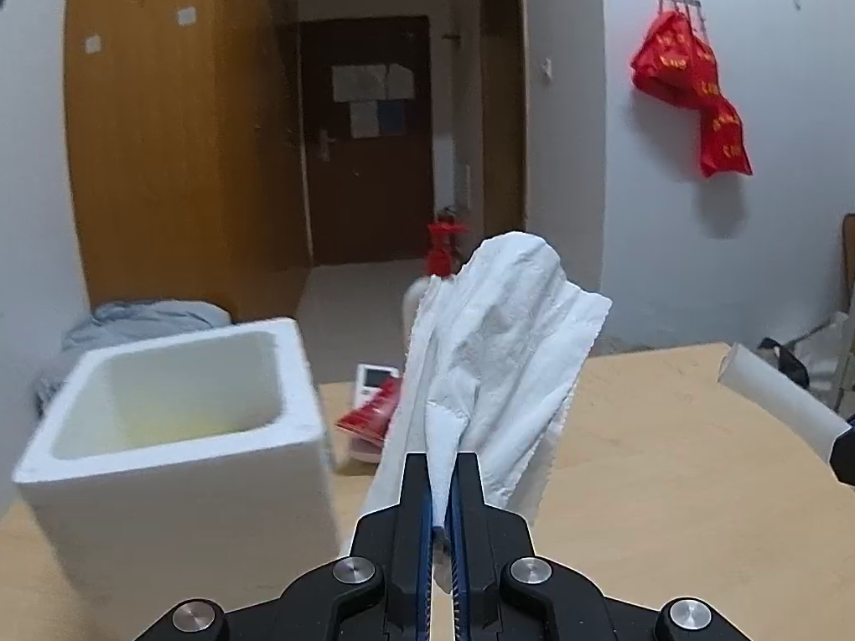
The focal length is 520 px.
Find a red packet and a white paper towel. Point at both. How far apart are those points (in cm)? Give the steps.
Red packet: at (369, 419), depth ≈ 46.3 cm
White paper towel: at (500, 356), depth ≈ 15.0 cm
Difference in the image plane ≈ 10.7 cm
Depth difference = 46.3 - 15.0 = 31.3 cm
Distance = √(difference in the image plane² + depth difference²) = √(10.7² + 31.3²) = 33.1 cm
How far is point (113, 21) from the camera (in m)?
1.256
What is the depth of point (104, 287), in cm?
159.9
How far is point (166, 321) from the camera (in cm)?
150.7
